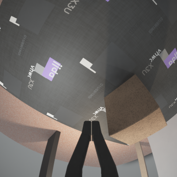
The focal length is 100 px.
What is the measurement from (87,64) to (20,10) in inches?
6.04

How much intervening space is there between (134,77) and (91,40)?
9.0cm

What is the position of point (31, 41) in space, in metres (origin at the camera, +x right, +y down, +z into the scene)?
(-0.093, -0.075, 0.124)

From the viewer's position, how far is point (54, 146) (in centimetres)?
141.5

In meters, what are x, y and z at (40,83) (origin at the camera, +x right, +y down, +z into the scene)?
(-0.093, -0.010, 0.167)

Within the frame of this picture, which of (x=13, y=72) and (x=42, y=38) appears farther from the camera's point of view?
(x=13, y=72)

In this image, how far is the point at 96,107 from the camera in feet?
0.642

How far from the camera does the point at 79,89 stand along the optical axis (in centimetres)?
17.2

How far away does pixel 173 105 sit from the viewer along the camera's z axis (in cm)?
19.1

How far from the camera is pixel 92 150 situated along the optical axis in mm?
2270

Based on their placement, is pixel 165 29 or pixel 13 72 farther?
pixel 13 72

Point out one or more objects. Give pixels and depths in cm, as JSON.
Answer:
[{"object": "box", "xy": [132, 112], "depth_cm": 10.8}]

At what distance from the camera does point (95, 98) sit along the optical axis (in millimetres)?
182

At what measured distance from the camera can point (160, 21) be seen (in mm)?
93

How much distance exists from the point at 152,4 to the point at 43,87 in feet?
0.792

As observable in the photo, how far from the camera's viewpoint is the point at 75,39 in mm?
124

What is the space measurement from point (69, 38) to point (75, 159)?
0.495ft

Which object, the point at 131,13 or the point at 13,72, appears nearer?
the point at 131,13
